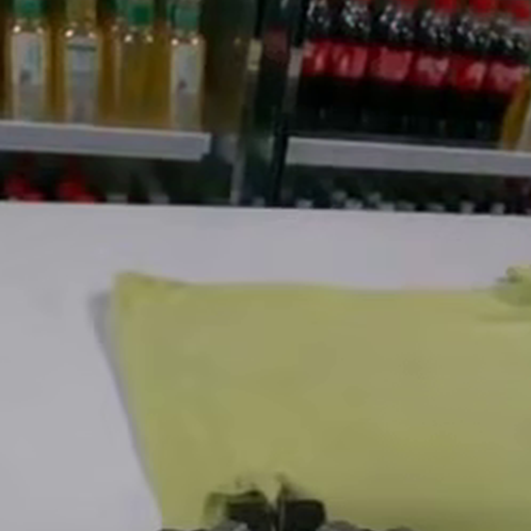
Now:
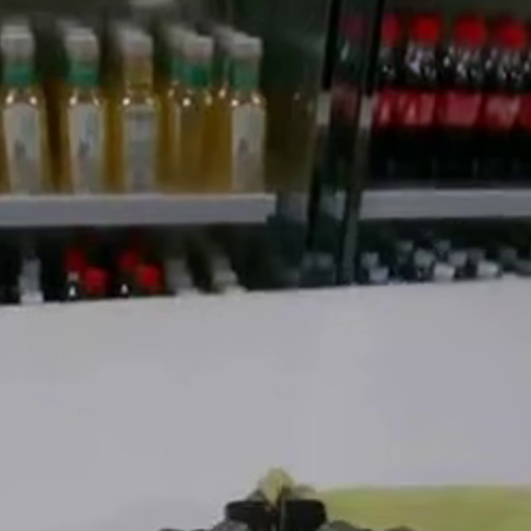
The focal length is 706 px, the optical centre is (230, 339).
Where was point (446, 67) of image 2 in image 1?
[382, 23]
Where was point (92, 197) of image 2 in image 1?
[34, 124]
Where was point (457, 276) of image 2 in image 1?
hidden
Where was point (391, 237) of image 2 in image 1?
[326, 186]
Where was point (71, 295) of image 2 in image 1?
hidden
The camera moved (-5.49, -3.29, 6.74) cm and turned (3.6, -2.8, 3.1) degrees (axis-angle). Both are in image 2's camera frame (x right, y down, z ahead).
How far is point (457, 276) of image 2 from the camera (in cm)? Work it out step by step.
Match in image 1: hidden, so can't triangulate
Depth by eye ~ 116.1 cm
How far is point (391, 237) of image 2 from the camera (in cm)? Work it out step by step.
Match in image 1: (326, 186)
Lens distortion: small
Without the rotation = (326, 186) rotated by (-3.6, 2.8, -3.1) degrees = (353, 225)
Parallax in x = 353 - 391 = -38 px
Pixels from centre = 353 - 230 = 123 px
Depth = (focal length * move right - pixels from centre * move ahead) / parallax = (706 * (-5.49) - 123 * 6.74) / (-38) = (-3875.94 - 829.02) / (-38) = -4704.96 / (-38) = 123.8 cm
